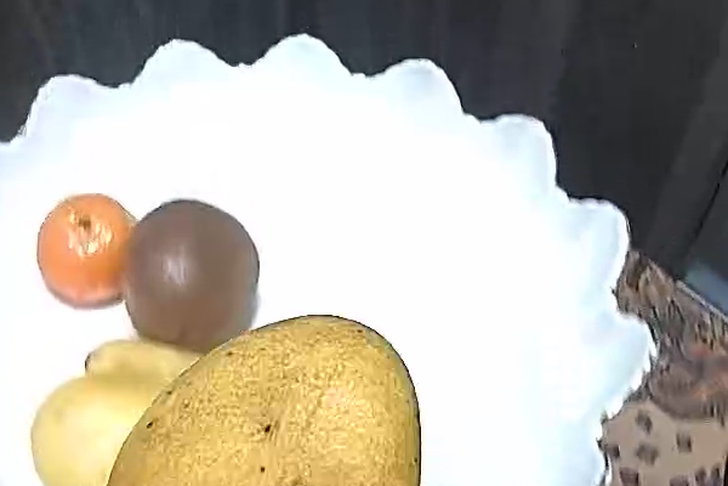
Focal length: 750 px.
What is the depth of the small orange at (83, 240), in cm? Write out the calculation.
Real size ≈ 4.7 cm
Endpoints: (72, 304), (92, 193)
Apparent size = √((92 − 72)² + (304 − 193)²) = 113 px
Depth = focal length × real size / apparent size = 750 × 4.7 / 113 = 31.2 cm
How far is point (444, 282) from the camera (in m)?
0.317
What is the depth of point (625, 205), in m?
0.426
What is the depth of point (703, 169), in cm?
36.7
